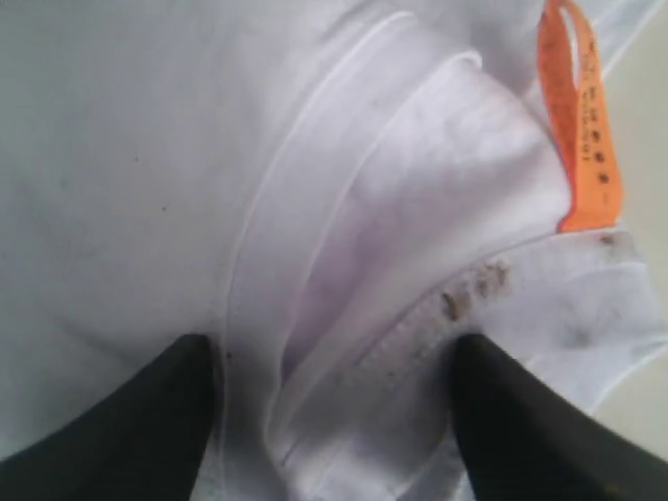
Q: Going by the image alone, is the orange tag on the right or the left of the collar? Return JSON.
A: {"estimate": "right"}
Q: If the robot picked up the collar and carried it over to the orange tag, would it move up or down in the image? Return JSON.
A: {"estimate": "up"}
